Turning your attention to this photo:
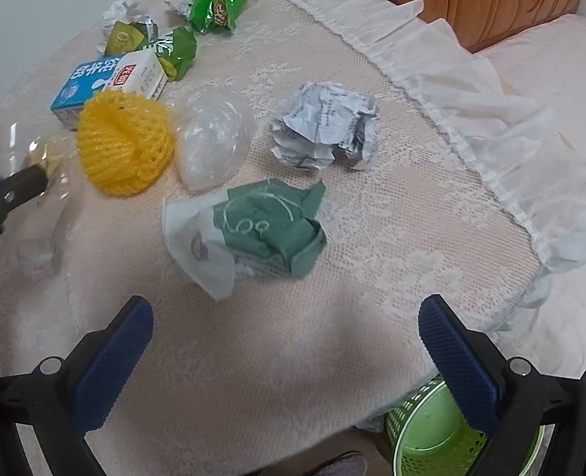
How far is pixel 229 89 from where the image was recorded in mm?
248

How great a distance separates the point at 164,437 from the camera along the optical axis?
0.155 metres

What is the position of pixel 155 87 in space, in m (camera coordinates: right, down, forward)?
(-0.125, -0.135, 0.250)

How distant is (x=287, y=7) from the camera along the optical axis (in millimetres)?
291

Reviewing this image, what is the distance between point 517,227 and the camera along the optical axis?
173 millimetres

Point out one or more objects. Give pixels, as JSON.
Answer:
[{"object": "green mesh waste basket", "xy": [442, 454]}, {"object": "clear plastic bag", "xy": [213, 142]}]

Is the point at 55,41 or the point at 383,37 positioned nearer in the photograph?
the point at 383,37

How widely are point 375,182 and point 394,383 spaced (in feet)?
0.401

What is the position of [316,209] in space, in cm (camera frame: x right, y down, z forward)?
(1.3, -1.6, 18.2)

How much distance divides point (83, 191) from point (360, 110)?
0.747ft

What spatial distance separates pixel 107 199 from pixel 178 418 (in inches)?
6.69

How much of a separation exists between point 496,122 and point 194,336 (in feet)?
0.815

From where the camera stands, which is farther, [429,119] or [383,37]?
[383,37]

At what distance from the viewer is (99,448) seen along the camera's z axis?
153 mm

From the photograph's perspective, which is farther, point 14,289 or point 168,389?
point 14,289

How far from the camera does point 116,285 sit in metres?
0.194

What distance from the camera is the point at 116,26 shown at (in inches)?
9.46

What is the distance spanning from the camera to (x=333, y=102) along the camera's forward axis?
0.512 feet
